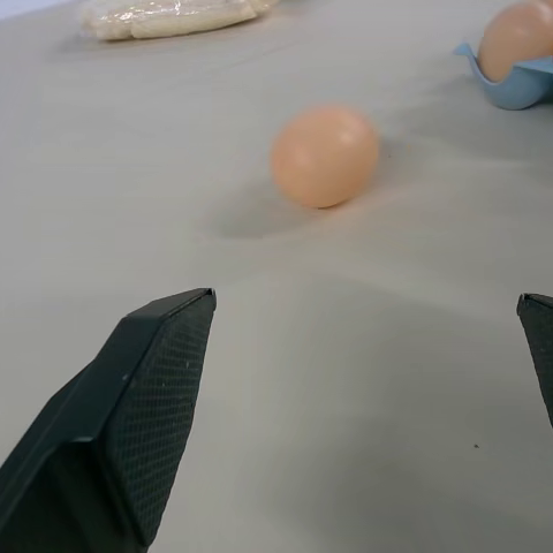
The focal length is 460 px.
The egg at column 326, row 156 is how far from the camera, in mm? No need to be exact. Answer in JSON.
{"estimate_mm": 182}
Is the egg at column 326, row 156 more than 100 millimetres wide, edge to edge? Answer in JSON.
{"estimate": false}
